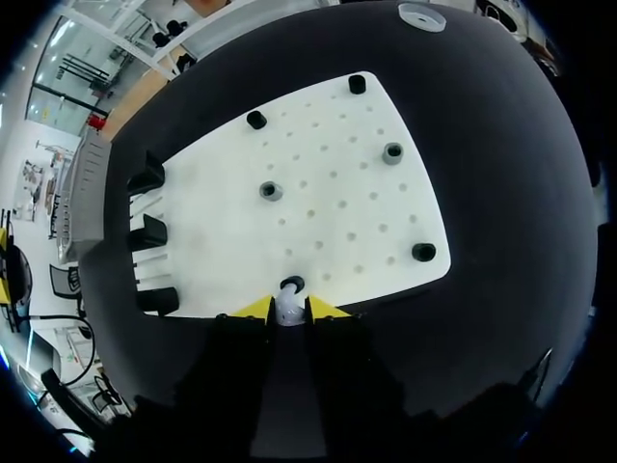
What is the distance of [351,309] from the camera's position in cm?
12.0

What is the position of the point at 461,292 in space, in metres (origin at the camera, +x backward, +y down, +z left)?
(-0.098, 0.046, -0.111)

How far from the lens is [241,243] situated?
14.0 cm

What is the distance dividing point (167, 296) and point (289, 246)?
0.117 meters

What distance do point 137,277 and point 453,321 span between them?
12.17 inches

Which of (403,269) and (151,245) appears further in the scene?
(151,245)

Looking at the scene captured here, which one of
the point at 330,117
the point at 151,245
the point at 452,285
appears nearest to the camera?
the point at 452,285

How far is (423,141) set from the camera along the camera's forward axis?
11.4cm

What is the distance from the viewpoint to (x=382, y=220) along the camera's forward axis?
114 mm

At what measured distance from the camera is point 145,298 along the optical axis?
5.61 inches

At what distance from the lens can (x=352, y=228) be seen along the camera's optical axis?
119mm

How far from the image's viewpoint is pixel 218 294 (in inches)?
5.65

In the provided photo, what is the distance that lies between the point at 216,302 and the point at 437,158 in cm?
19.5

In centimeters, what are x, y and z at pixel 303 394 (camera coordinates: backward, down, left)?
(-12.3, 13.8, -0.5)

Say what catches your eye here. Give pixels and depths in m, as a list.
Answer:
- earbud [287,305]: 0.089 m

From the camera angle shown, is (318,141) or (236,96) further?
(236,96)

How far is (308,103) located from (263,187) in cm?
7.5

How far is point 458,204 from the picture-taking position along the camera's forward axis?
0.342 ft
